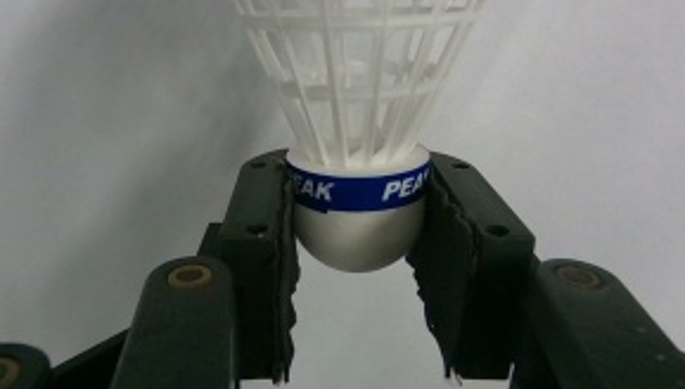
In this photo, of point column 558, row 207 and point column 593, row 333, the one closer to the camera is point column 593, row 333.
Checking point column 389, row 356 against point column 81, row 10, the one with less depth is point column 81, row 10.
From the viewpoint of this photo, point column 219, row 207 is 145 millimeters away.
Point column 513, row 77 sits 159 millimeters from the camera.
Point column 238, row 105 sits 143 millimeters from the camera.
